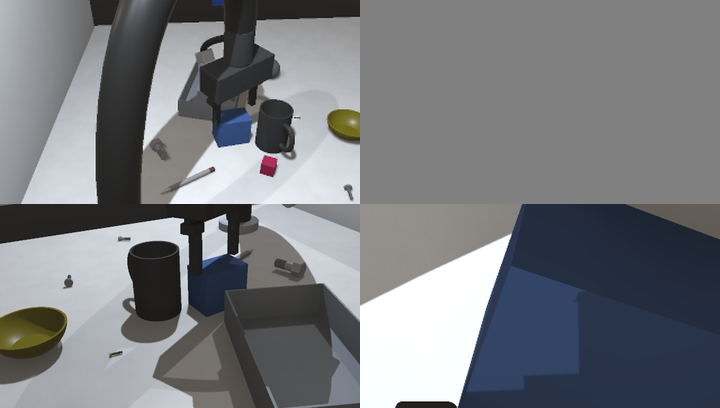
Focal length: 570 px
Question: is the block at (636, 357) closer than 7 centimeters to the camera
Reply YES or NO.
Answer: NO

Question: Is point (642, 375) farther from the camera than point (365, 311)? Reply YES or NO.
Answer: NO

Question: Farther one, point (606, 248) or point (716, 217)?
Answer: Point (716, 217)

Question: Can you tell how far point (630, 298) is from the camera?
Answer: 11.2 centimeters

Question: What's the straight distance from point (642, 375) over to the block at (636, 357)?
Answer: 0.5 centimeters

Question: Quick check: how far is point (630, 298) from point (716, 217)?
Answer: 6.8 centimeters

